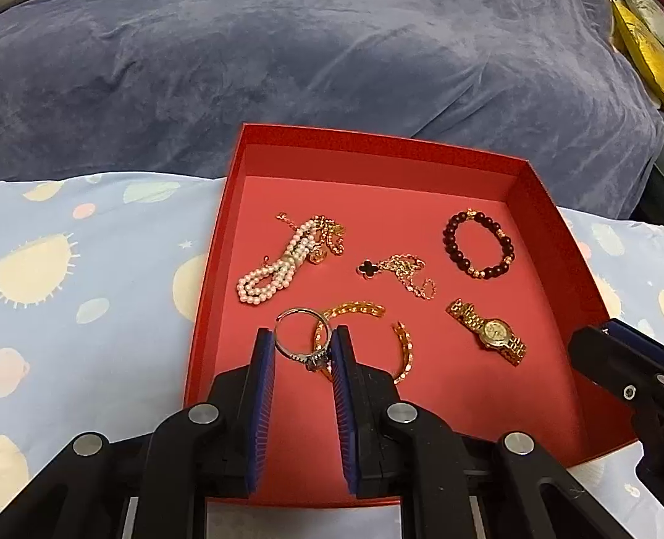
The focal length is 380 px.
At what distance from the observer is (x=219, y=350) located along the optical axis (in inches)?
7.94

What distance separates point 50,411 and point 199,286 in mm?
120

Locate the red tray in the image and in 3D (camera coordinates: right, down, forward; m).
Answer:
[561, 227], at (0.172, -0.029, 0.249)

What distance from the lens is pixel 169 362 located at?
191mm

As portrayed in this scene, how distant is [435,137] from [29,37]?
0.855 meters

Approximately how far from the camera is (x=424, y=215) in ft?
0.976

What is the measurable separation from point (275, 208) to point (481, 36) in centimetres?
76.6

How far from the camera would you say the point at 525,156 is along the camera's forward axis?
29.23 inches

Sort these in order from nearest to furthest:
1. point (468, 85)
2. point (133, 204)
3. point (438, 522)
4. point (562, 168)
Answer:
1. point (438, 522)
2. point (133, 204)
3. point (468, 85)
4. point (562, 168)

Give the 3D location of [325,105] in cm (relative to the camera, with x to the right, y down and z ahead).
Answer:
(-0.9, -29.2, 64.1)

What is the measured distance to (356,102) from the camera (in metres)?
0.644

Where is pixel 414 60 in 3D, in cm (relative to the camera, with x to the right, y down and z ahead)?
(15.9, -38.1, 61.9)

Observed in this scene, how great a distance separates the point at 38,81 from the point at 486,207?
78.0 centimetres

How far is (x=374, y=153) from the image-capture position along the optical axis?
28.4cm

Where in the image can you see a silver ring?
(296, 333)

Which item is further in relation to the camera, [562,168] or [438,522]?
[562,168]

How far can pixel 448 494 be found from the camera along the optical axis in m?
0.053

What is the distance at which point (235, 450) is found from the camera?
0.223 ft

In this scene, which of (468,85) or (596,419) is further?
(468,85)
